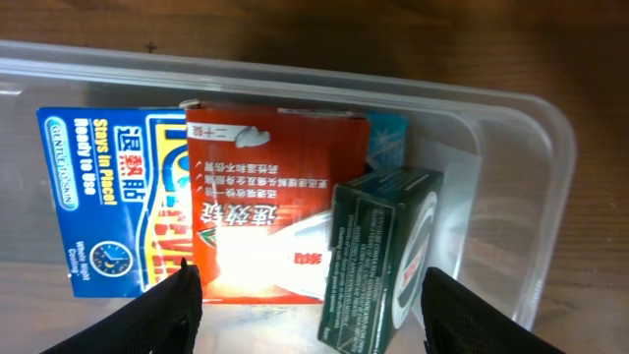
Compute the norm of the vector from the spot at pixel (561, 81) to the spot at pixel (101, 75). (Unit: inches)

10.2 inches

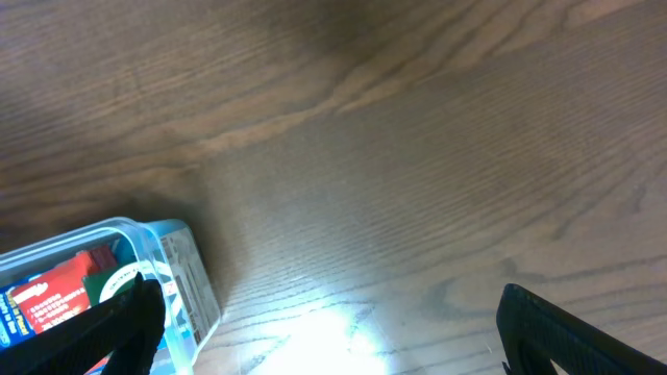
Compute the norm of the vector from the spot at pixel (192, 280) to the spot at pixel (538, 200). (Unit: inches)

12.5 inches

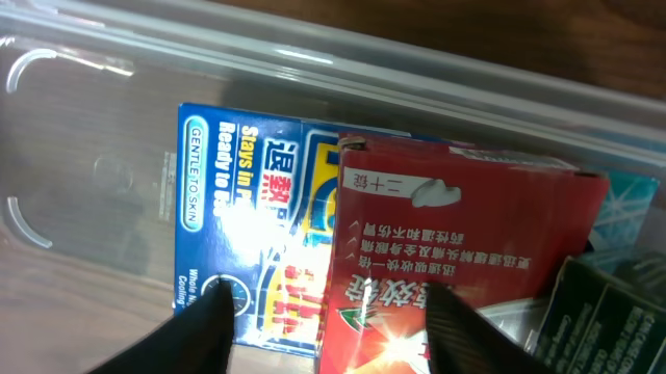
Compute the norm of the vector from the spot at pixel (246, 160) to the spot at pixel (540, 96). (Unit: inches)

4.9 inches

